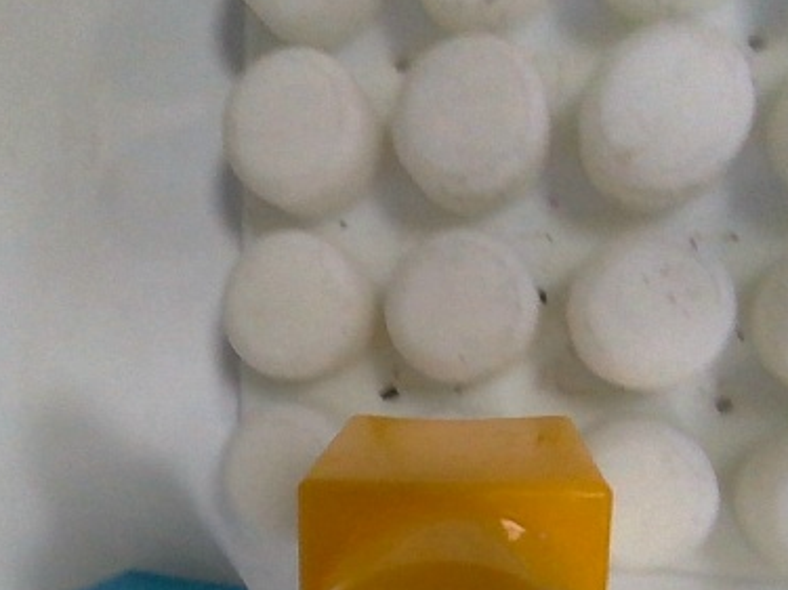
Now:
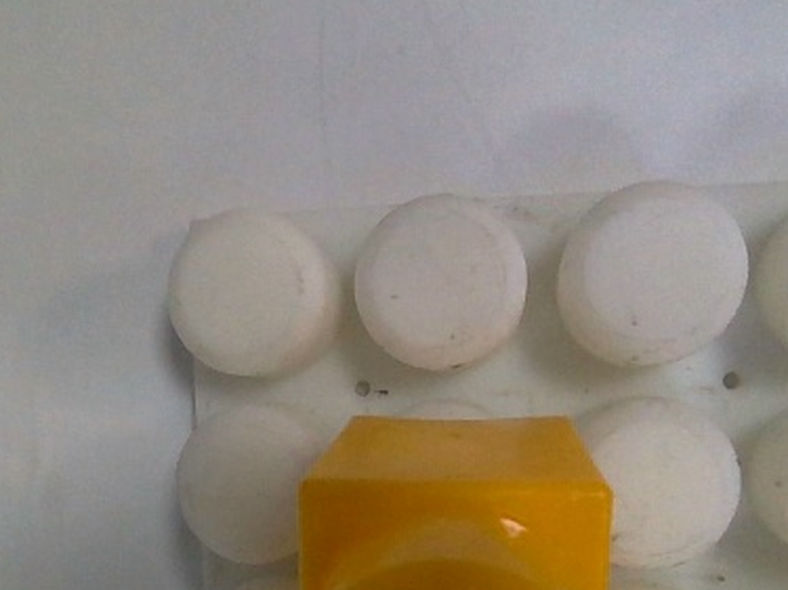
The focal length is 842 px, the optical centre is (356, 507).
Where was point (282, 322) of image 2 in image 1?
out of view
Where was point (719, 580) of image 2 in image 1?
[732, 235]
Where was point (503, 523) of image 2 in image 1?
moved
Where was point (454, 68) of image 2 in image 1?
out of view
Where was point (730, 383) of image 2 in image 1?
[755, 42]
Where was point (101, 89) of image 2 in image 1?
out of view
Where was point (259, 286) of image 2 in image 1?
out of view
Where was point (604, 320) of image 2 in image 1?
out of view
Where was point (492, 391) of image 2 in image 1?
[524, 49]
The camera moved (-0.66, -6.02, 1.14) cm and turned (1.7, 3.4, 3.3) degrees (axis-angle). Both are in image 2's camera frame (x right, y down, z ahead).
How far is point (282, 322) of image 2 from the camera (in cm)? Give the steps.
Same point in image 1: out of view, so can't triangulate
Depth by eye: about 13.7 cm
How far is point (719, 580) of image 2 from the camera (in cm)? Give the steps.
Same point in image 1: (732, 235)
Lens distortion: small
Without the rotation = (732, 235) rotated by (-1.7, -3.4, -3.3) degrees = (656, 249)
Parallax in y = 249 - 580 = -331 px
Pixels from centre = 249 - 507 = -258 px
Depth = (focal length * move down - pixels from centre * move ahead) / parallax = (842 * (-6.02) - (-258) * 1.14) / (-331) = (-5068.84 - (-294.12)) / (-331) = -4774.72 / (-331) = 14.4 cm
